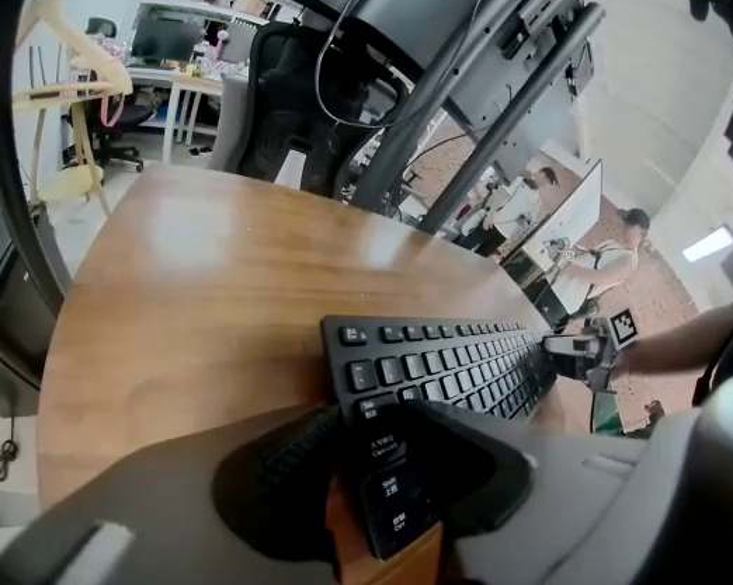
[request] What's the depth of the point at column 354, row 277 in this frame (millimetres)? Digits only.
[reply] 213
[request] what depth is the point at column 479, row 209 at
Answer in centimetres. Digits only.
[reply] 220.4
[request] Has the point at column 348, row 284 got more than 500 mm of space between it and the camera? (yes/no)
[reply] No.
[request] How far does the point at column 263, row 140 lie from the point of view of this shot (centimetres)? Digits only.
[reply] 61.9
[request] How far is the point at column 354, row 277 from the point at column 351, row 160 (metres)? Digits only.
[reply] 0.766
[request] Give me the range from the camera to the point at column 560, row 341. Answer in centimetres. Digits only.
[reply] 28.5
